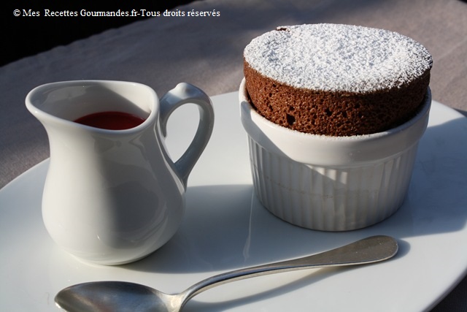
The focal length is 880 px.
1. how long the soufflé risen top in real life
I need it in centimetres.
8.4 cm
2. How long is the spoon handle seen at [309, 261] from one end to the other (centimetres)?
9.8 cm
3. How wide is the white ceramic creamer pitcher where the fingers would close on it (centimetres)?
8.0 cm
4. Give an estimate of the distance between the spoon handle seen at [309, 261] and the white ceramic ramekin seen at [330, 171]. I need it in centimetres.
4.3 cm
